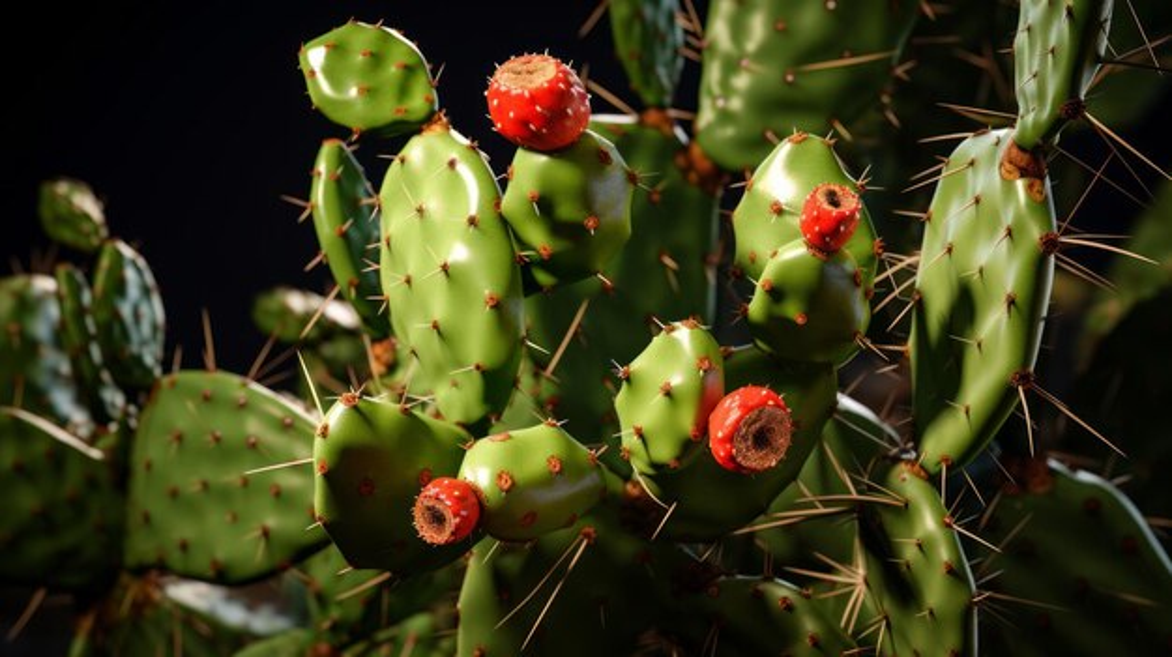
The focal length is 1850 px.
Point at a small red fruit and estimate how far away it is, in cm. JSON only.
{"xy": [538, 102], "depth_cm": 82.2}
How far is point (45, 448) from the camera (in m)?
1.143
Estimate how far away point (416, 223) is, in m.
0.889
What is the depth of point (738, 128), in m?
1.044
